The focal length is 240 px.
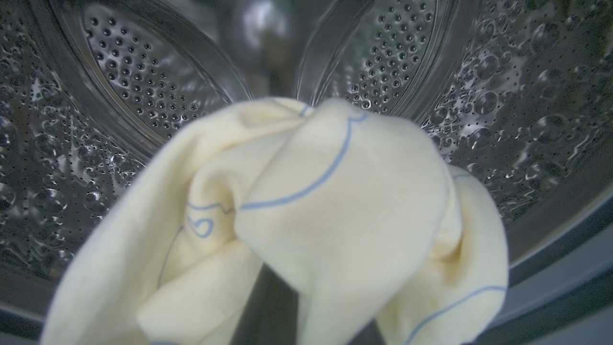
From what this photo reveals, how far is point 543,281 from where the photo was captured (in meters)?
0.114

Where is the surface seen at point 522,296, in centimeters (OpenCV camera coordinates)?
(11.4, 6.9, 11.8)

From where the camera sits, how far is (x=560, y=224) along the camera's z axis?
117mm

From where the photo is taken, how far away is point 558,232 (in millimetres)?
116

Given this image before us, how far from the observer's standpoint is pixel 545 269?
0.115 meters

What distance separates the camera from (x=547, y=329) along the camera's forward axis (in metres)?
0.103

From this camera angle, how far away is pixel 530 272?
0.391ft

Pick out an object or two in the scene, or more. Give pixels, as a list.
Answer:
- steel drum (143, 71)
- pale cream garment (334, 205)

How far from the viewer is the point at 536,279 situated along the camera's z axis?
0.116 meters

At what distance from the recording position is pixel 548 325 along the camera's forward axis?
104mm
